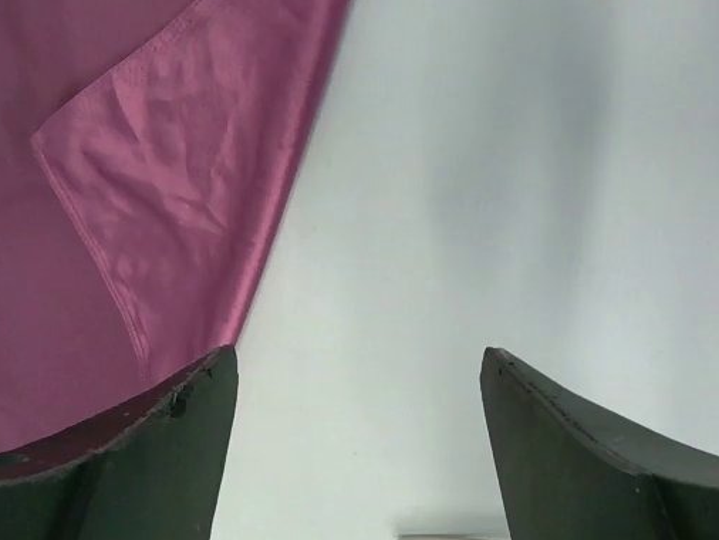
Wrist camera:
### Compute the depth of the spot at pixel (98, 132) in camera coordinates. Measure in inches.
It's roughly 13.0 in from the lens.

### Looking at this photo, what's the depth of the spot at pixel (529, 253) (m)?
0.237 m or so.

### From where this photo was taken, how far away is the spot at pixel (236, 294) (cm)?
31.0 cm from the camera.

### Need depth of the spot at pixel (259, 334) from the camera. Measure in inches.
12.3 in or so.

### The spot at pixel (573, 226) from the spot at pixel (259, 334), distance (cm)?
I get 17.5 cm.

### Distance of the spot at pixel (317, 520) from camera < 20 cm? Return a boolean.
false

